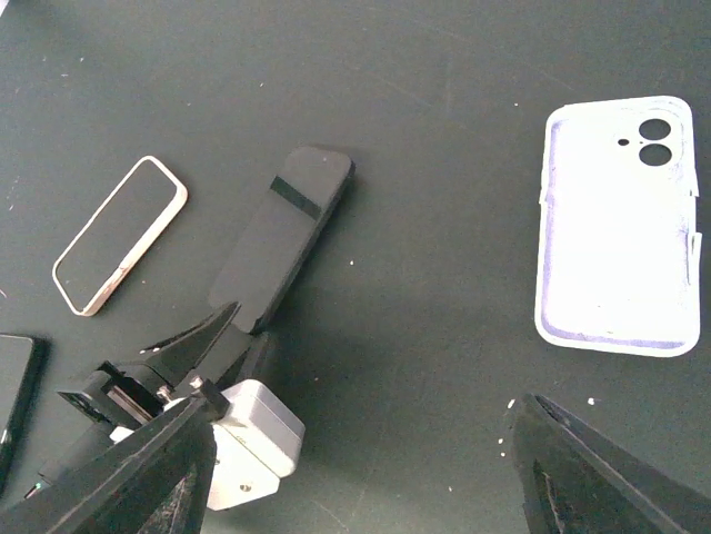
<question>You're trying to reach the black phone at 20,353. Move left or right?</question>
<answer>left</answer>
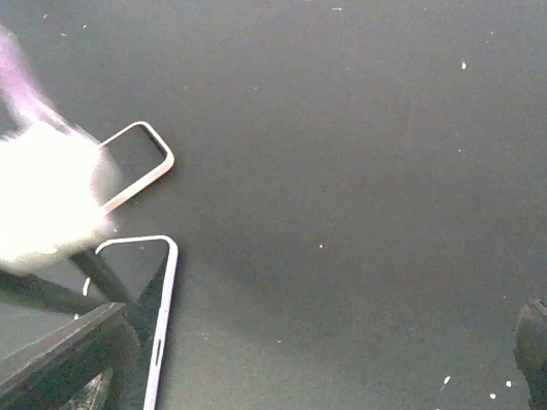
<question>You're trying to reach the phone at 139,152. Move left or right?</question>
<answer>left</answer>
